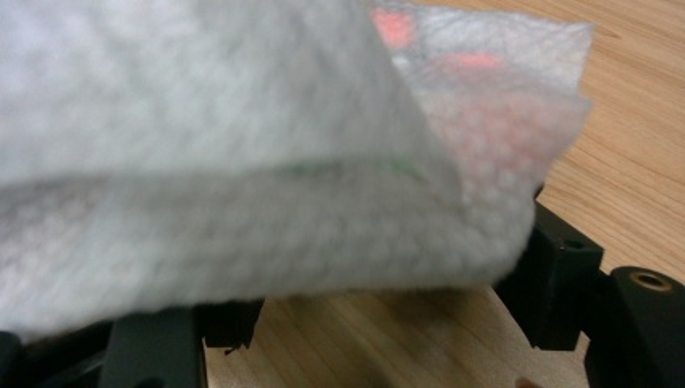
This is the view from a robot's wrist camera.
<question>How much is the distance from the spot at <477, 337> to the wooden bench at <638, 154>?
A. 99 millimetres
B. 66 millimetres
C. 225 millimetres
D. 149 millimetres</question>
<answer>A. 99 millimetres</answer>
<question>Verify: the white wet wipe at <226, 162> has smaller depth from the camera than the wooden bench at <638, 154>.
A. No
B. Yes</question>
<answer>B. Yes</answer>
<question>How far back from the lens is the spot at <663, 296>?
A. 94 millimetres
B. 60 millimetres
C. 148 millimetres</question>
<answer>B. 60 millimetres</answer>
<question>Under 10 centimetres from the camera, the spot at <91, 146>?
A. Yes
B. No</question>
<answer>A. Yes</answer>
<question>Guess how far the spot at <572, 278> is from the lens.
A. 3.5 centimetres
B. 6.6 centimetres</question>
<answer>B. 6.6 centimetres</answer>
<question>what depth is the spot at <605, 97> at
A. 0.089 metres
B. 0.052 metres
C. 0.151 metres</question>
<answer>C. 0.151 metres</answer>
